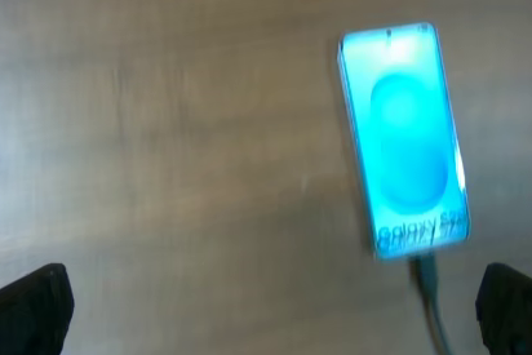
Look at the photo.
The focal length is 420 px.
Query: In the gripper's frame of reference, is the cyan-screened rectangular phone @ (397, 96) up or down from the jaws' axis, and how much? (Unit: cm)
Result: down 2.5 centimeters
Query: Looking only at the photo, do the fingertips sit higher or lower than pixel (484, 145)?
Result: lower
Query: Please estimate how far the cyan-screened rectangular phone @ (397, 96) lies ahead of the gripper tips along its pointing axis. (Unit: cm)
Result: about 19.1 centimeters
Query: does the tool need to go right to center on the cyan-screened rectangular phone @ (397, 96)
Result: yes
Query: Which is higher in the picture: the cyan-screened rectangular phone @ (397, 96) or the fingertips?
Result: the cyan-screened rectangular phone @ (397, 96)
